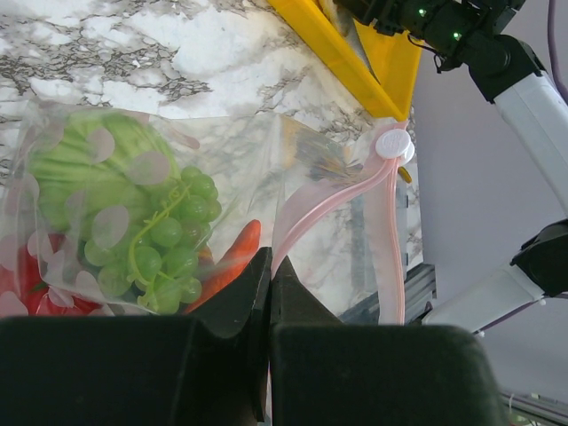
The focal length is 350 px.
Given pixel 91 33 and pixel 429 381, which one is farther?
pixel 91 33

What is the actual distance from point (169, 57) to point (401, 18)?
1.030ft

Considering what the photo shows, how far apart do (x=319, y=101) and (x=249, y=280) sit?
50.7 centimetres

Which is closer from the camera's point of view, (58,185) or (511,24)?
(58,185)

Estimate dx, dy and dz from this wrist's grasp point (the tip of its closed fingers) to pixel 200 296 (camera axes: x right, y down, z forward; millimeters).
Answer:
(-55, 38, 97)

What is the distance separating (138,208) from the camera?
259 millimetres

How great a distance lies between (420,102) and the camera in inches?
32.29

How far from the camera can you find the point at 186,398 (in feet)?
0.118

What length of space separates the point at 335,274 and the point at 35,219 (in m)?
0.457

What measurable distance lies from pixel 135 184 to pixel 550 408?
961mm

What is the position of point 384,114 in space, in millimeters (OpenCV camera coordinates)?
(184, -192, 649)

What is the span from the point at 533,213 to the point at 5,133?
2.807 ft

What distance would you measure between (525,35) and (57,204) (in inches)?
32.37

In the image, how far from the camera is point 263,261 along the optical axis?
0.126m

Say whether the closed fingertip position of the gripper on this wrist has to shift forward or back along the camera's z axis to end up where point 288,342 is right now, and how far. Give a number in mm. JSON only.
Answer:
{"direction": "back", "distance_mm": 116}

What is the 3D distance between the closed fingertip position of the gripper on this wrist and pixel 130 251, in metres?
0.140

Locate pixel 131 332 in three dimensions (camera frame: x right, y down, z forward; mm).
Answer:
(-15, 11, 33)

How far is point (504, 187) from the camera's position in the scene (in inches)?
28.90

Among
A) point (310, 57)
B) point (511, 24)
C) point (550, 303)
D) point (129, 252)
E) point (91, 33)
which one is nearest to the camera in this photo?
point (129, 252)

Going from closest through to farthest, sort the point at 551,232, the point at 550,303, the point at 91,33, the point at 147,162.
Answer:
1. the point at 147,162
2. the point at 91,33
3. the point at 551,232
4. the point at 550,303

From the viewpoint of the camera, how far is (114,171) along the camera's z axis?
0.882ft

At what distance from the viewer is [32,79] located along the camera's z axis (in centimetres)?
29.7

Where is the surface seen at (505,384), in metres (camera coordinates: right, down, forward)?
(0.521, 0.398, 0.818)

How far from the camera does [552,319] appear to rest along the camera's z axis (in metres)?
0.723

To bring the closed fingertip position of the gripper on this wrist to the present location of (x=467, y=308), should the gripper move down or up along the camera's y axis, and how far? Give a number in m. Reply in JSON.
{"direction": "down", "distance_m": 0.113}

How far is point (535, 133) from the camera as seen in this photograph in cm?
39.3
